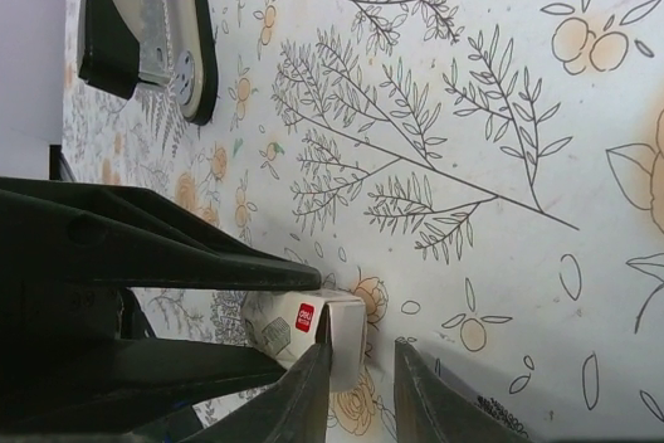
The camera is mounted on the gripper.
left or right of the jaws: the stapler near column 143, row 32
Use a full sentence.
For alignment with the stapler near column 143, row 32, the direction of travel is left.
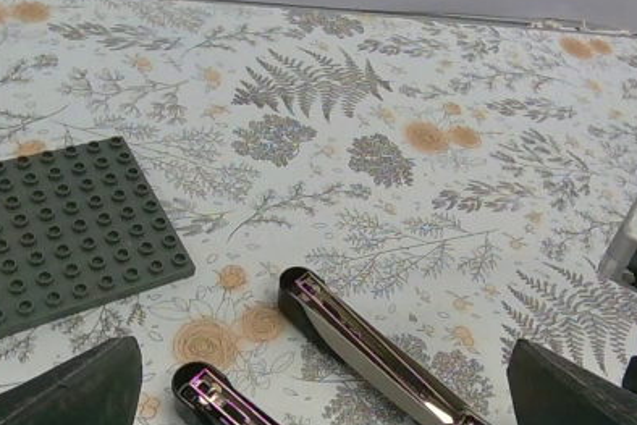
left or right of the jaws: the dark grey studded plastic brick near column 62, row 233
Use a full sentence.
For alignment with the dark grey studded plastic brick near column 62, row 233, the direction of travel is left.
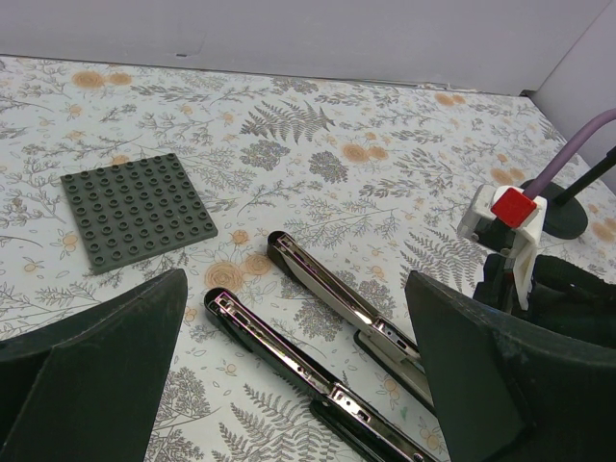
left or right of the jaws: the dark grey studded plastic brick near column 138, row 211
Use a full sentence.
For alignment with the dark grey studded plastic brick near column 138, row 211, the direction of travel is left.
